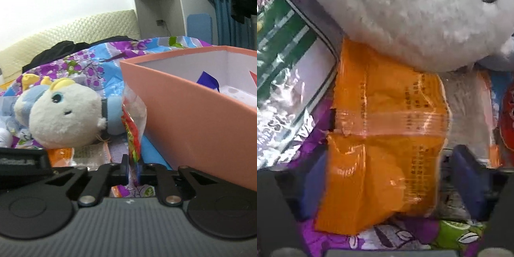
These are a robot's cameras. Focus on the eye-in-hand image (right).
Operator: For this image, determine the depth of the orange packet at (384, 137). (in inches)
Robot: About 6.2 inches.
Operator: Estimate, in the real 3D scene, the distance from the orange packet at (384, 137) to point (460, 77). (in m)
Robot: I'd say 0.079 metres.
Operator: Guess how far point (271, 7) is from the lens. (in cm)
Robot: Its depth is about 16.7 centimetres.
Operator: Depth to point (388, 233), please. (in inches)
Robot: The camera is 6.6 inches from point (388, 233).
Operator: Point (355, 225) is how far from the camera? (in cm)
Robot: It's 15.5 centimetres away.
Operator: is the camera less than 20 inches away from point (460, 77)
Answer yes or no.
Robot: Yes
